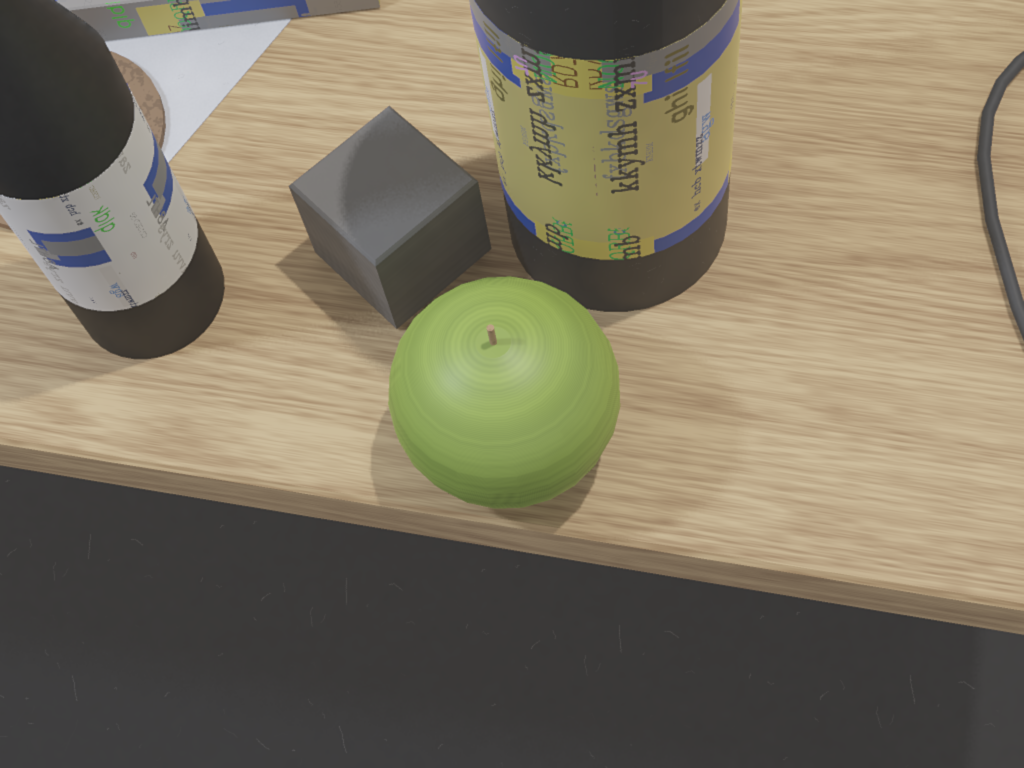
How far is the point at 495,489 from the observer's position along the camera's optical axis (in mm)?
506

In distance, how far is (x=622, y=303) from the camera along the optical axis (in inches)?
22.71

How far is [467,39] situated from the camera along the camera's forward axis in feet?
2.133

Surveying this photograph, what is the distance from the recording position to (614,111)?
467 mm

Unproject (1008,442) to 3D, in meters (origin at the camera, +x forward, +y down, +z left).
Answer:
(0.544, 0.021, -0.181)

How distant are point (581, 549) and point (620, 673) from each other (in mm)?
718

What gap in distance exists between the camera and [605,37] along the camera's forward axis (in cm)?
43.5

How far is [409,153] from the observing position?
563 millimetres

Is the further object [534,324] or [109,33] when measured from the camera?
[109,33]

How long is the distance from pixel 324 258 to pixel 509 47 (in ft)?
0.558

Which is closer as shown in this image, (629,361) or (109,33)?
(629,361)

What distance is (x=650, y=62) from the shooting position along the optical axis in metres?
0.449

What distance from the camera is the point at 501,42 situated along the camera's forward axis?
0.459m

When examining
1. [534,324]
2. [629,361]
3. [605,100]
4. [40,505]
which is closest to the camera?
[605,100]

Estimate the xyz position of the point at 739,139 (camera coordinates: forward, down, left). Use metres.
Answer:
(0.614, -0.101, -0.094)

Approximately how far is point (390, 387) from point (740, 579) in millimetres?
148

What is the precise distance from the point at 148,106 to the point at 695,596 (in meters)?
0.763

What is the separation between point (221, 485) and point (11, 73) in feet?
0.610

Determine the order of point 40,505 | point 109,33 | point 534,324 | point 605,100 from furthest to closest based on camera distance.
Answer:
point 40,505, point 109,33, point 534,324, point 605,100

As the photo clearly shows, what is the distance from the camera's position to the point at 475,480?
503mm

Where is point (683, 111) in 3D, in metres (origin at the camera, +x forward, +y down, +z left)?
(0.478, -0.087, -0.055)

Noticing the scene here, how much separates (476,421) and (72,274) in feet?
0.528

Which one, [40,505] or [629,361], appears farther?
[40,505]
